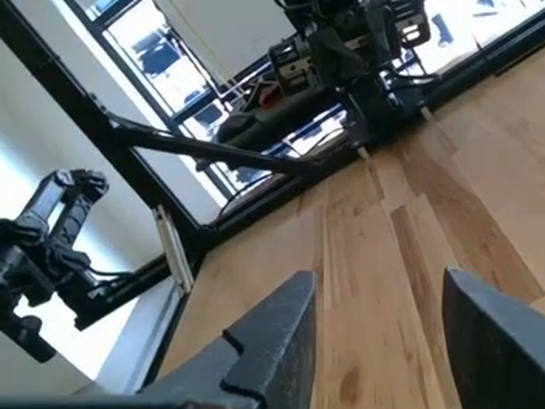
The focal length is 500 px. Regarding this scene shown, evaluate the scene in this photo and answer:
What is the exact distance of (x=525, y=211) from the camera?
0.392 meters

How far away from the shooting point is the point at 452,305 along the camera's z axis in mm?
93

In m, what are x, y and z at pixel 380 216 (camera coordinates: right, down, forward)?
(0.122, 0.013, 0.556)

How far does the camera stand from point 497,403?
74mm

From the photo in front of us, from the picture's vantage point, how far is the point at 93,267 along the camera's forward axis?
3.021 feet

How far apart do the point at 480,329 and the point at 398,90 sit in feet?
2.301

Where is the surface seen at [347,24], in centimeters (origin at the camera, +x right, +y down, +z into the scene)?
(8.5, -20.1, 55.6)

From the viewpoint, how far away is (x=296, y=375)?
7.6cm

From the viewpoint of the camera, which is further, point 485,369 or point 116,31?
point 116,31

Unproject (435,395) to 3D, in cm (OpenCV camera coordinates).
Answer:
(10.3, 12.0, 30.6)

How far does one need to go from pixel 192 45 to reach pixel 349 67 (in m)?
2.935

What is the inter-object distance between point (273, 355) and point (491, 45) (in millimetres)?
761

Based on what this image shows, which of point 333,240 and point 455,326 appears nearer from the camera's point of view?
point 455,326

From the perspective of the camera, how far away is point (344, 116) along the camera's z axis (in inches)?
32.38

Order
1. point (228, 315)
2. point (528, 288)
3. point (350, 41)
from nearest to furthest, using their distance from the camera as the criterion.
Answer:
point (528, 288)
point (350, 41)
point (228, 315)

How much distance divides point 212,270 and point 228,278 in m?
0.075

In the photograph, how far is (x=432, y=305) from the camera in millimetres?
376

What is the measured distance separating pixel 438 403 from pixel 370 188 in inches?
14.28

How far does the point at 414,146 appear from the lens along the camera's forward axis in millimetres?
652

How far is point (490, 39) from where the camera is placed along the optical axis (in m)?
0.717

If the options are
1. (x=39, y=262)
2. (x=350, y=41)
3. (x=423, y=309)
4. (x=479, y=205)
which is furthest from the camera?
(x=39, y=262)

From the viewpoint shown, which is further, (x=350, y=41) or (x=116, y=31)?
(x=116, y=31)

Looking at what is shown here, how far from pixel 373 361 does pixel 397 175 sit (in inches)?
11.65
